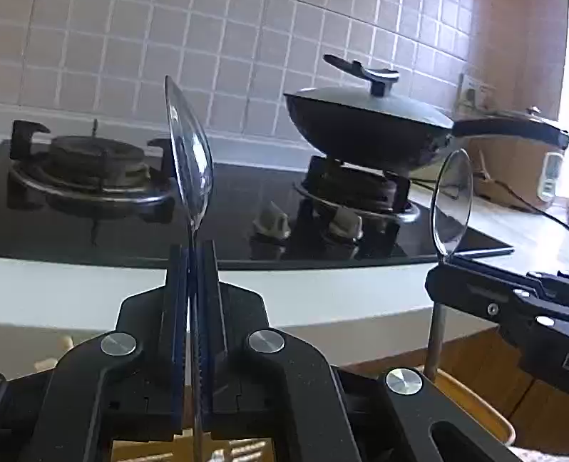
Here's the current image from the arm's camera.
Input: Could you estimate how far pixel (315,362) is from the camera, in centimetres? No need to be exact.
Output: ~8 centimetres
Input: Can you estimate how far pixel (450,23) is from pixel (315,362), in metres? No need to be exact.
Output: ~1.22 metres
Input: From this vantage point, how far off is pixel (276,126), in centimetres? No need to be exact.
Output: ~91 centimetres
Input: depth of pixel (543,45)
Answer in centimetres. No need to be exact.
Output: ~117 centimetres
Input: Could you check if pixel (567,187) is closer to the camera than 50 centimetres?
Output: no
